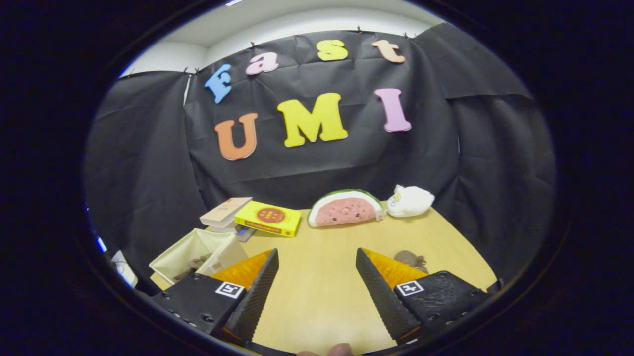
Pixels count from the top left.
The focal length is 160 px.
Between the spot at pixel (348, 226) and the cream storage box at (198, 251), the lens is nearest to the cream storage box at (198, 251).
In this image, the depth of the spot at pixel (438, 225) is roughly 19 in.
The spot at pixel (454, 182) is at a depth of 31 in.
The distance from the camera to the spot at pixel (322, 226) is 26 in.
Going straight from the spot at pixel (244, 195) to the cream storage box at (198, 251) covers 25 in.
